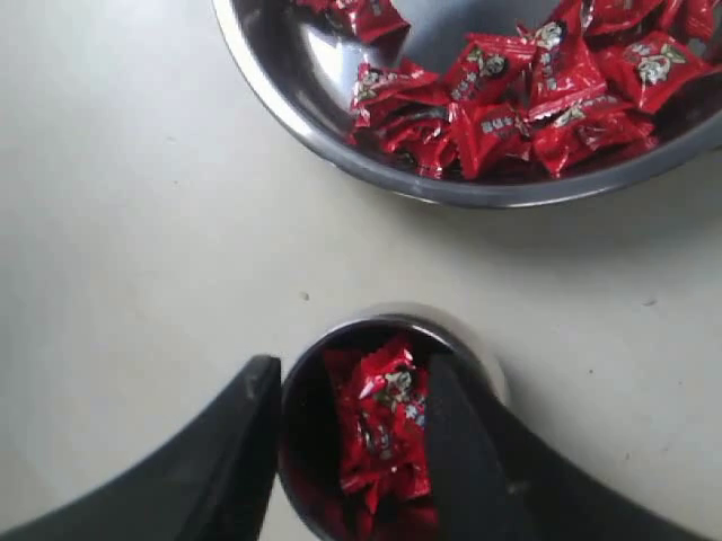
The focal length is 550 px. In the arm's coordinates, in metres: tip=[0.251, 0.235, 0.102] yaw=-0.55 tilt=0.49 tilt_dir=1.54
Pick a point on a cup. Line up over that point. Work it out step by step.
Cup: pixel (395, 319)
Where the gripper would land: (393, 365)
Error right in the image ≈ 0.001 m
Error up in the image ≈ 0.014 m
Image right, in the arm's axes = (cos(yaw), sin(yaw)) = (cos(-0.55), sin(-0.55)) = (0.853, -0.523)
Image up, in the arm's axes = (-sin(yaw), cos(yaw)) = (0.523, 0.853)
Move = error right · image right + error up · image up = 0.001 · (0.853, -0.523) + 0.014 · (0.523, 0.853) = (0.008, 0.011) m
Target = tip + move = (0.251, 0.235) + (0.008, 0.011) = (0.259, 0.246) m
Distance to move = √(0.008² + 0.011²) = 0.014 m
Lined up before the move (within 0.02 m)? 0.014 < 0.02, so yes
